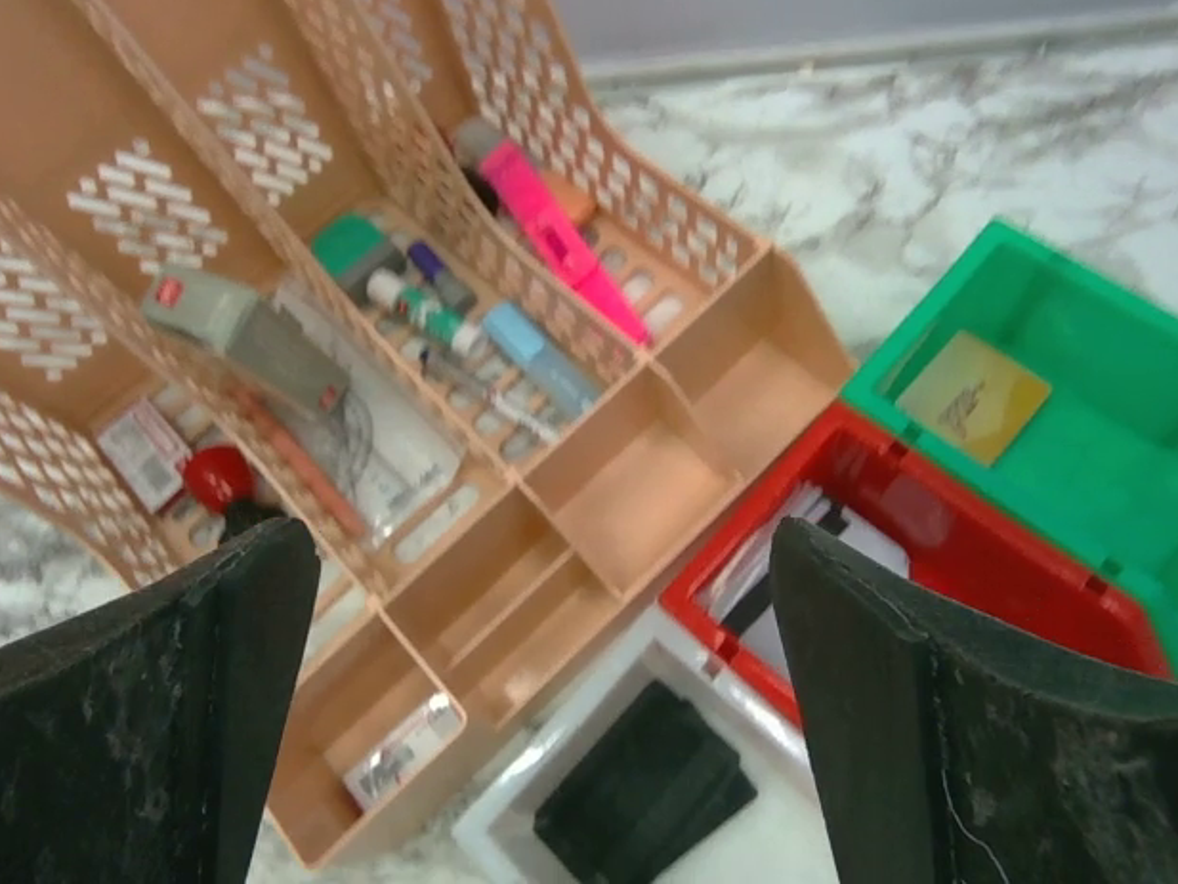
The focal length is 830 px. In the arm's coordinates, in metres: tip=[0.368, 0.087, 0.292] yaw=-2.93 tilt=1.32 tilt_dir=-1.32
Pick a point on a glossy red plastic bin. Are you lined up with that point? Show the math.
Glossy red plastic bin: at (982, 560)
Spot straight below the gripper: (655, 715)
Gap right in the picture ≈ 0.149 m
Gap up in the picture ≈ 0.058 m
Picture right, in the arm's axes = (cos(yaw), sin(yaw)) = (cos(-2.93), sin(-2.93)) = (-0.978, -0.210)
Picture up, in the arm's axes = (-sin(yaw), cos(yaw)) = (0.210, -0.978)
Move = gap right × picture right + gap up × picture up = 0.149 × (-0.978, -0.210) + 0.058 × (0.210, -0.978) = (-0.134, -0.088) m
New position = tip + move = (0.368, 0.087) + (-0.134, -0.088) = (0.234, -0.001) m
Length of the move = √((-0.134)² + (-0.088)²) = 0.160 m
Lined up (within 0.02 m)? 0.160 ≥ 0.02, so no
